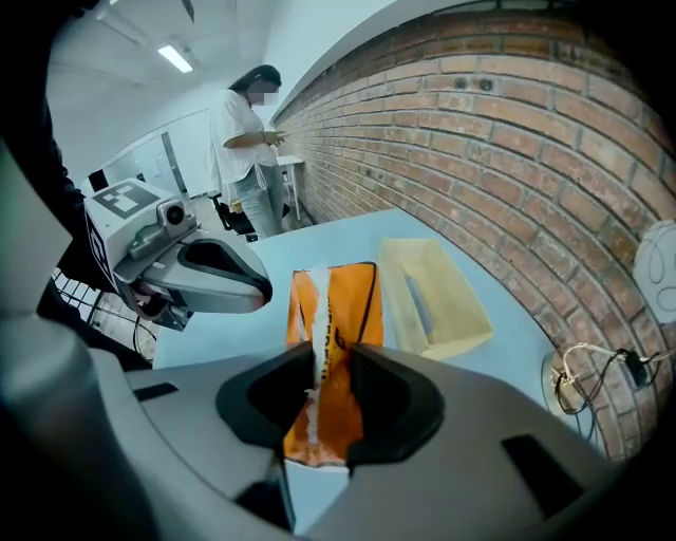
**Question:** Please determine whether point (216, 275) is closer to the camera than the blue table at (317, 238). Answer yes or no.
**Answer:** Yes

